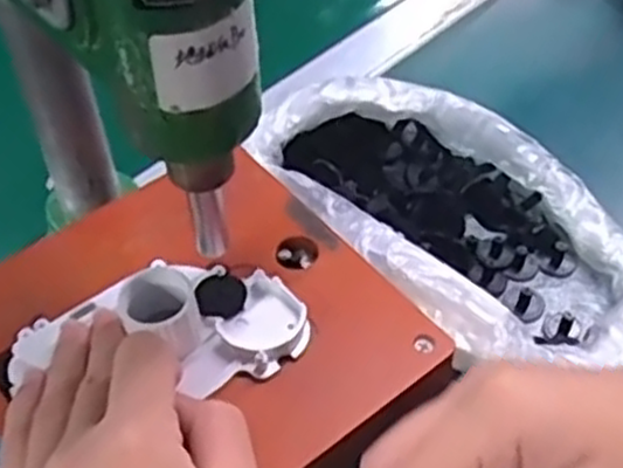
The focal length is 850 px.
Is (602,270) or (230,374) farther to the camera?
(602,270)

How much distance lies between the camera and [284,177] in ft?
1.32

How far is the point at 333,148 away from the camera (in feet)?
1.48

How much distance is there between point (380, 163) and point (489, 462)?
25.5 centimetres

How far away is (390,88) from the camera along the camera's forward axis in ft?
1.47

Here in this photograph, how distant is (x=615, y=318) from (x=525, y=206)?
0.295 ft

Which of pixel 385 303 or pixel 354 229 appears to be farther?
pixel 354 229

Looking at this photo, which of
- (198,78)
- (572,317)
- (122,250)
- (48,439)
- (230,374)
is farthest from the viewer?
(572,317)

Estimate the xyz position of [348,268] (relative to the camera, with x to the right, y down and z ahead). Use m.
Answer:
(0.015, 0.014, 0.348)

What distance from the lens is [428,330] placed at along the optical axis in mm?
328

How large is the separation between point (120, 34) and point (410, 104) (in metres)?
0.25

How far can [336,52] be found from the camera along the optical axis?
0.55m

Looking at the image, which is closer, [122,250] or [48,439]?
[48,439]

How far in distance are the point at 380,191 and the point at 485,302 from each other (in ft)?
0.39

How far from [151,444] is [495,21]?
42.6 cm

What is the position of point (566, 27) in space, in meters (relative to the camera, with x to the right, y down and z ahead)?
(0.172, -0.140, 0.569)

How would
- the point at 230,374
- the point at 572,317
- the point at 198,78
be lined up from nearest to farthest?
the point at 198,78
the point at 230,374
the point at 572,317

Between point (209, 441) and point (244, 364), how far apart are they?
4.7 cm

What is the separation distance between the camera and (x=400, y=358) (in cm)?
32.1

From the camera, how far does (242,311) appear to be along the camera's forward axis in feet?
1.09

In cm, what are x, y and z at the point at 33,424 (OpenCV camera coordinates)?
(-9.1, 6.2, 28.4)

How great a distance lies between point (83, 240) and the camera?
0.36 m

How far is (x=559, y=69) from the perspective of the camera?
1.786 ft
